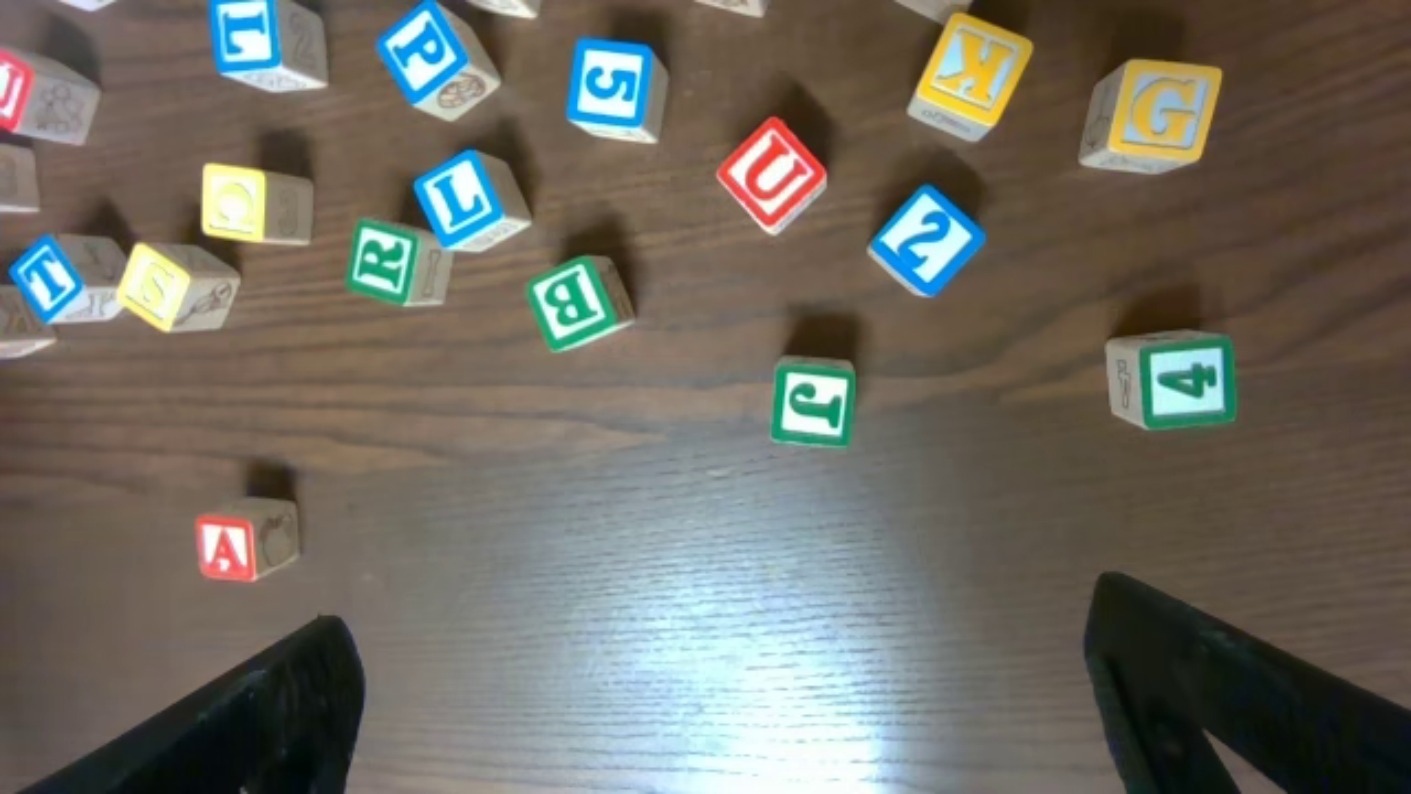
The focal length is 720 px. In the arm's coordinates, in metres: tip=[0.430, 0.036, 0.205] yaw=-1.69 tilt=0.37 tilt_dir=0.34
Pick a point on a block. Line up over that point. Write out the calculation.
Block: at (1154, 100)
Where the gripper would land: (781, 438)
Offset right in the picture ~ 0.123 m
Offset up in the picture ~ 0.118 m
Picture right, in the arm's axes = (cos(yaw), sin(yaw)) = (cos(-1.69), sin(-1.69)) = (-0.119, -0.993)
Picture up, in the arm's axes = (-sin(yaw), cos(yaw)) = (0.993, -0.119)
Move = offset right * picture right + offset up * picture up = 0.123 * (-0.119, -0.993) + 0.118 * (0.993, -0.119) = (0.103, -0.136) m
New position = tip + move = (0.430, 0.036) + (0.103, -0.136) = (0.533, -0.100) m
Distance to move = sqrt(0.103**2 + (-0.136)**2) = 0.171 m
Lined up before the move (within 0.02 m)? 0.171 >= 0.02, so no
